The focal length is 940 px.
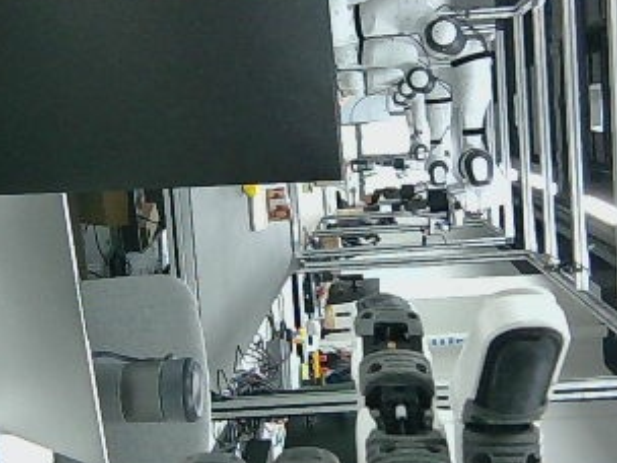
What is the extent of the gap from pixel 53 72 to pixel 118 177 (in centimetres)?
9.3

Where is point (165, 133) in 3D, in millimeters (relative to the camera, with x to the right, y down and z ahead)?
(-107, -74, 703)

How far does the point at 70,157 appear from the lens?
2.398 feet

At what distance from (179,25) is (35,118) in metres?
0.14

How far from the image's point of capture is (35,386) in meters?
0.85

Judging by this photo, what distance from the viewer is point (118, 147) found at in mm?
718

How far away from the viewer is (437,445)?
19.3 cm

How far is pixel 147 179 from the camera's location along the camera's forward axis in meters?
0.73

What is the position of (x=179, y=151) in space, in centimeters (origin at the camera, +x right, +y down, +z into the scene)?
(-9.7, -6.1, 71.1)

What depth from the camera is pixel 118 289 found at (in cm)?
128.6

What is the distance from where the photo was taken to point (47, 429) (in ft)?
2.86

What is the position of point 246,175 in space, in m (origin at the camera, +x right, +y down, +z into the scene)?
(-0.047, -0.042, 0.716)

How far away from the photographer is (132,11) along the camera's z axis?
0.67 metres

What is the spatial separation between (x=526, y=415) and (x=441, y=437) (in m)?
0.02

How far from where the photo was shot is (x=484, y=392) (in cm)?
20.4
